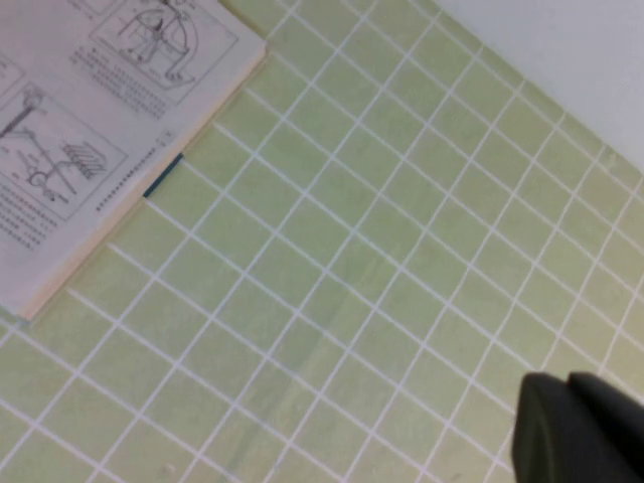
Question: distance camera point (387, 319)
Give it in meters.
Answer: 0.460 meters

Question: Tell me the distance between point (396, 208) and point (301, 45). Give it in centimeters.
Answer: 14.9 centimeters

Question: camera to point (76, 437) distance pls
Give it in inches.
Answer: 15.1 inches

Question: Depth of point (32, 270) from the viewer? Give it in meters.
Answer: 0.378 meters

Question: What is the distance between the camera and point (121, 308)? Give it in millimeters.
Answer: 406 millimeters

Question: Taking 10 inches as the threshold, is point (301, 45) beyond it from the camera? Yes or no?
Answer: yes

